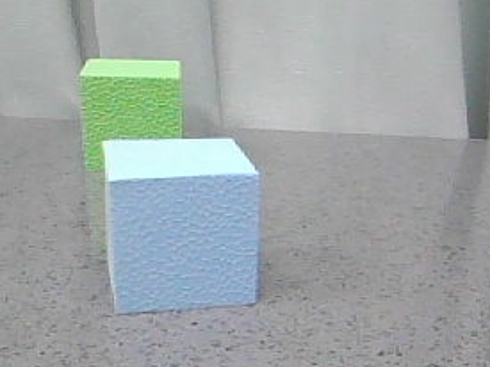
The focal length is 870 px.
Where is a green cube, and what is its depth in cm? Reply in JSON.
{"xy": [130, 111], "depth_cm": 54.6}
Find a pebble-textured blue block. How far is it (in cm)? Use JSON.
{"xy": [184, 223], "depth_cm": 35.9}
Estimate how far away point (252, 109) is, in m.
0.69
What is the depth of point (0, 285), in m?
0.39
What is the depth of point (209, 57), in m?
0.67
